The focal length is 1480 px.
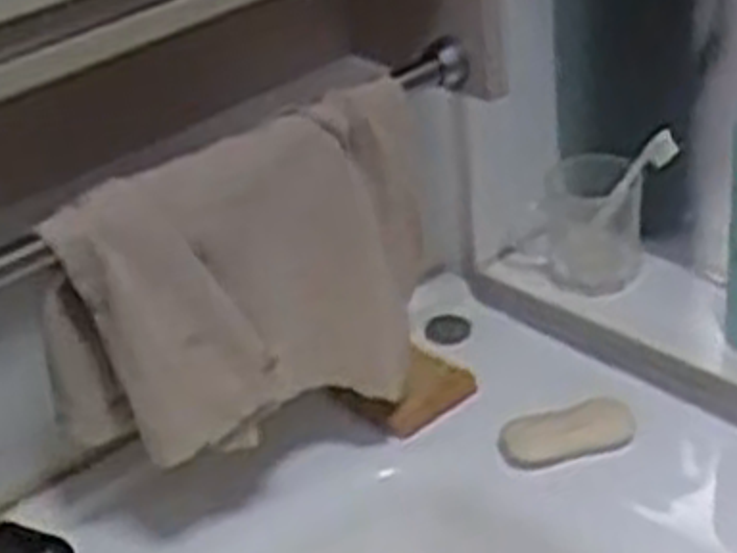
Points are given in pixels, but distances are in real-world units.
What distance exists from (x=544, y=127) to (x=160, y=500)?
1.448 feet

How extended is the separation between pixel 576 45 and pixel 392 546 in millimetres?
428

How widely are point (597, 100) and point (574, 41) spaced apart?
88 mm

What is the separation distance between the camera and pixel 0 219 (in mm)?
854

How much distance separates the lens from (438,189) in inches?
43.86

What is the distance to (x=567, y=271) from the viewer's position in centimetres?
112.9

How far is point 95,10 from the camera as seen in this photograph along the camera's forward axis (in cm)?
69.8

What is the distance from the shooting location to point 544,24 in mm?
1116

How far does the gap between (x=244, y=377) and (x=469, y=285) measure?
0.335 meters

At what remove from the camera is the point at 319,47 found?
2.937ft

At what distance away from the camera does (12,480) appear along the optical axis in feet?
3.109

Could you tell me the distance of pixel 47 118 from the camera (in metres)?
0.754

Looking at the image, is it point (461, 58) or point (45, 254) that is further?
point (461, 58)

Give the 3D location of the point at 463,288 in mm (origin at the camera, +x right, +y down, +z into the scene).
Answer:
(75, 10, 1160)

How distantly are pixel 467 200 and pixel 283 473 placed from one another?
0.928ft

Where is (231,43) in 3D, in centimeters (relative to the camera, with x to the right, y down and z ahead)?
(-7.4, -12.5, 81.1)

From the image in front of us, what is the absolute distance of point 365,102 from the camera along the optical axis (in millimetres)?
849

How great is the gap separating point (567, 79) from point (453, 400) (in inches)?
11.37

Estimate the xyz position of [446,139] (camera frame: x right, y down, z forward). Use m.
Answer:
(0.058, -0.101, 1.100)
